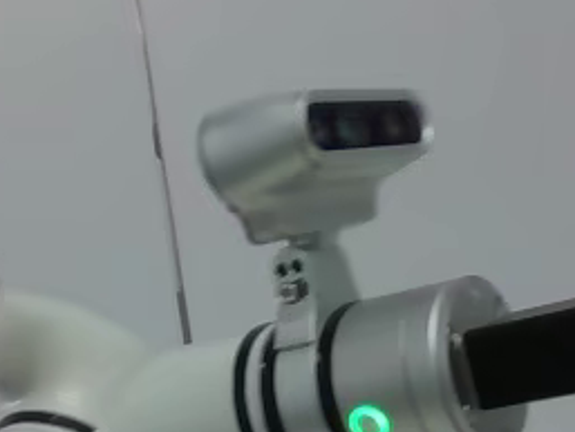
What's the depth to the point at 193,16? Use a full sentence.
Looking through the camera, the point at 193,16 is about 0.863m away.
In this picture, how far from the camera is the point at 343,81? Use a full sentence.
From the lens, the point at 343,81 is about 0.880m away.
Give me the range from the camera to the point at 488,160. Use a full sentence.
The point at 488,160 is at a depth of 0.897m.
